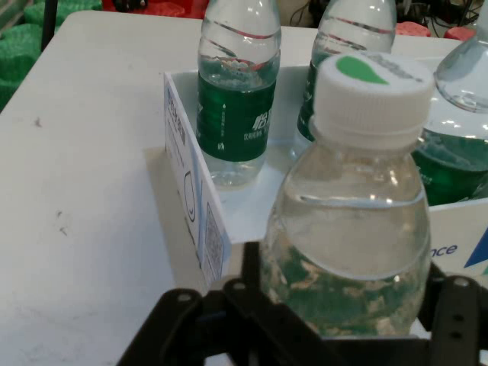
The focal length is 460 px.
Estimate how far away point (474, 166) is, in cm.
27.4
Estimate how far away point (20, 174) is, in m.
0.387
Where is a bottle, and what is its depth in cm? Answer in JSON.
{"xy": [241, 30], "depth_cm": 30.5}
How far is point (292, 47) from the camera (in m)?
0.631
